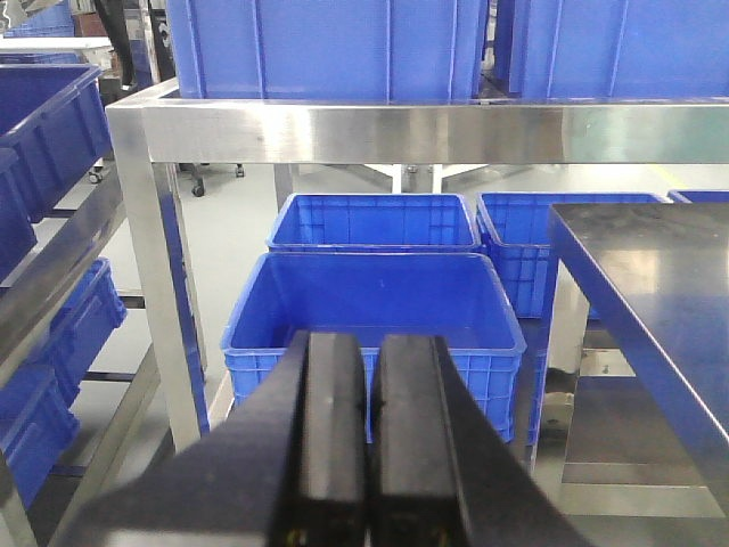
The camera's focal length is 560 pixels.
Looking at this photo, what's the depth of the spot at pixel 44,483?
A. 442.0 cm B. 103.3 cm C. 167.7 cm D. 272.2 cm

B. 103.3 cm

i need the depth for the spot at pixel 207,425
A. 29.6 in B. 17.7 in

A. 29.6 in

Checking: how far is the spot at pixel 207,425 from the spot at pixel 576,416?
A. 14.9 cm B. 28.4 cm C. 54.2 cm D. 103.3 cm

C. 54.2 cm

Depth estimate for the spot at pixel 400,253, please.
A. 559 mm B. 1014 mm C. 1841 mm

B. 1014 mm

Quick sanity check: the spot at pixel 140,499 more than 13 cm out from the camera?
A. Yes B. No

B. No

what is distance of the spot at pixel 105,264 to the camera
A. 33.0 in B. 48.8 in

B. 48.8 in

